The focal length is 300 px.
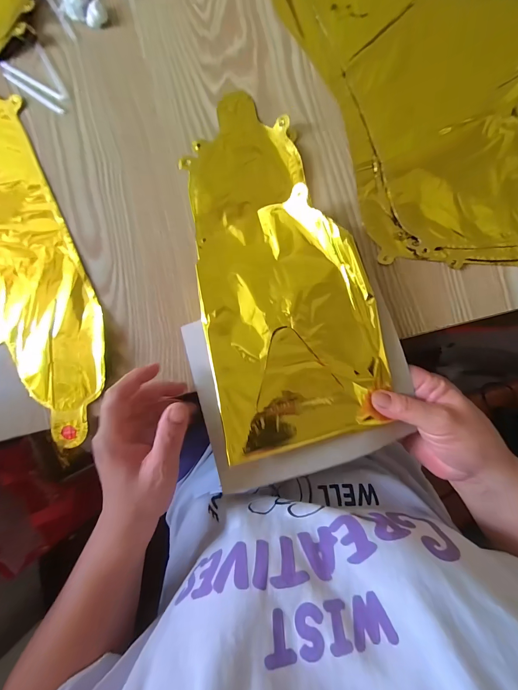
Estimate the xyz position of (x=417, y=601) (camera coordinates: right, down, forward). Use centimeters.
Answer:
(9.1, 14.7, 17.0)

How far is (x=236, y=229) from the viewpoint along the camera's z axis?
30.7 centimetres

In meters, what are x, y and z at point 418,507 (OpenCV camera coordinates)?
(0.160, 0.164, 0.298)

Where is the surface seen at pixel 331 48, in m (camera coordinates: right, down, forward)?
(0.076, -0.311, 0.311)

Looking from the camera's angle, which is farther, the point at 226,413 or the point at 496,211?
the point at 496,211

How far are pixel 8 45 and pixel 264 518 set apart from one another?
0.560m

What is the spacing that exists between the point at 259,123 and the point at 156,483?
1.166 ft

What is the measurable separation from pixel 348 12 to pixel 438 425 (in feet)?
1.393

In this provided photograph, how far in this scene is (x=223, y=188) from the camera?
312 millimetres

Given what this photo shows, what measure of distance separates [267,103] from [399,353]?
0.961 ft

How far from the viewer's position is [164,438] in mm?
220

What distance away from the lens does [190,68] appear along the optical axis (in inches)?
12.65

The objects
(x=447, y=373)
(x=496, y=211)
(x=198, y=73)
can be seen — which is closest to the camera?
(x=496, y=211)

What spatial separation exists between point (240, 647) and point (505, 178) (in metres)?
0.435

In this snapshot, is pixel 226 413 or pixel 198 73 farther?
pixel 198 73

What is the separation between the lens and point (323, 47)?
12.27 inches

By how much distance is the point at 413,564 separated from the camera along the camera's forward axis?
0.185m

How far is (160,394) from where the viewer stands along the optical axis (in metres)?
0.277

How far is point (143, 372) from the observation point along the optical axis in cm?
25.2

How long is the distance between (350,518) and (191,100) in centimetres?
43.0

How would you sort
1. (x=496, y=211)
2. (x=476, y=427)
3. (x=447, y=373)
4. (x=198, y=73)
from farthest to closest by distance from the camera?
(x=447, y=373) > (x=198, y=73) > (x=496, y=211) > (x=476, y=427)

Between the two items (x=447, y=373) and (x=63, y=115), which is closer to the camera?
(x=63, y=115)

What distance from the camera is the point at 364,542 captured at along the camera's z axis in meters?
0.203
